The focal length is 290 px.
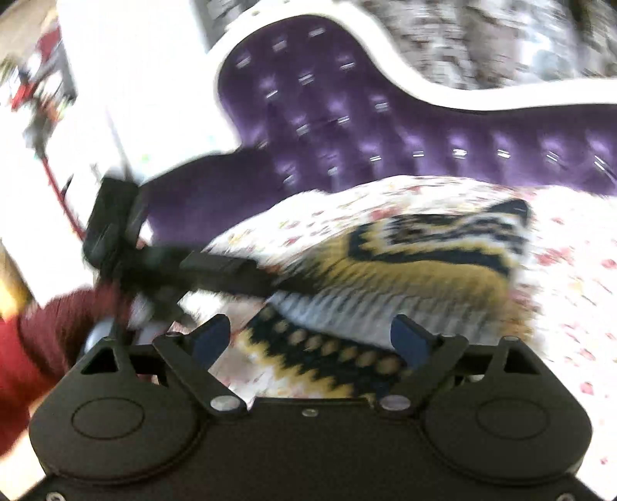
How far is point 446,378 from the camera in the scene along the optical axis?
65 millimetres

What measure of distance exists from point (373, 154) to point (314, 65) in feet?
0.797

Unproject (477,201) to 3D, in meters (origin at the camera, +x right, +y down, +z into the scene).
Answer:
(0.244, -0.077, 0.372)

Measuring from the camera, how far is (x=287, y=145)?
24.97 inches

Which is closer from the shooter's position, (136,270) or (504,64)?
(136,270)

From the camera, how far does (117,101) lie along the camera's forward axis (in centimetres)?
56.5

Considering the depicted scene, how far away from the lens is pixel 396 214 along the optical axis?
1.307ft

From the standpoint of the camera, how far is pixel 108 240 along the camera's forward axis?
0.521 feet

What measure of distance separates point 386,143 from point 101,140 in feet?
2.358

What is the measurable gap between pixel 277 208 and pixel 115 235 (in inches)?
17.37

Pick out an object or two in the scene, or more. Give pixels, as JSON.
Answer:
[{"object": "garment", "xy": [416, 266]}]

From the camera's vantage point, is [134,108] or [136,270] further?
[134,108]

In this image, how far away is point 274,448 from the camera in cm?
4.4

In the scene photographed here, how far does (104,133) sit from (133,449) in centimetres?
82.7

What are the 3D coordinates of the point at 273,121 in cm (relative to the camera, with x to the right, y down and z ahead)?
(-8.9, -30.5, 61.6)

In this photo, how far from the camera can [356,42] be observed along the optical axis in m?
0.497

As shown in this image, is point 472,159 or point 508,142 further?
point 472,159

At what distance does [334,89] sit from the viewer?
552 mm
